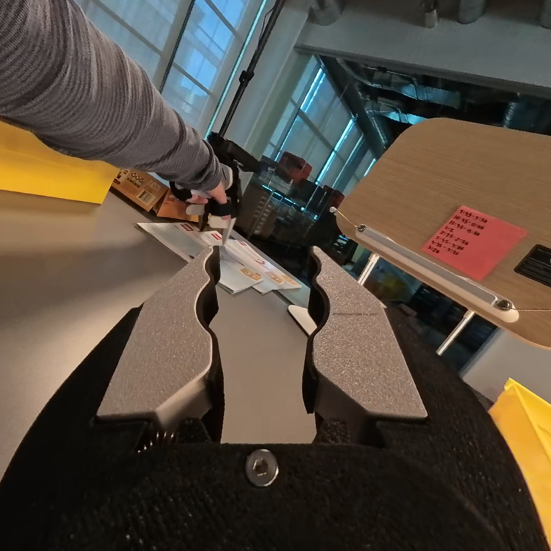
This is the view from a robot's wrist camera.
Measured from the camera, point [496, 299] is 1 foot away.
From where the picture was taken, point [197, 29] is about 9 feet away.
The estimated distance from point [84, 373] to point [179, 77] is 12 feet.
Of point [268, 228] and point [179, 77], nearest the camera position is point [179, 77].
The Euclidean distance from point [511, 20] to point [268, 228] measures 10 feet.
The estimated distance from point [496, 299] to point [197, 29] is 12 feet.
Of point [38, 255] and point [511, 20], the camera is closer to point [38, 255].
